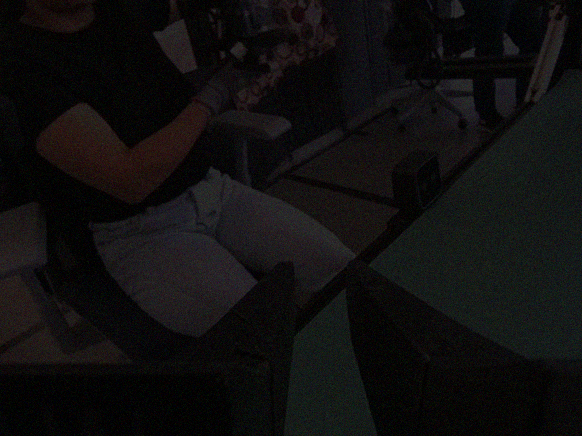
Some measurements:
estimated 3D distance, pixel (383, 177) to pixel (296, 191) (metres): 0.47
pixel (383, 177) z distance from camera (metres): 2.05
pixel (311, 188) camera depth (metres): 2.15
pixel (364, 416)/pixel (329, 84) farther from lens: pixel (329, 84)
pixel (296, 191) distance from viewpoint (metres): 2.16
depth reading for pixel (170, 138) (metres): 0.58
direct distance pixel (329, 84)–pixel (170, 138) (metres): 2.13
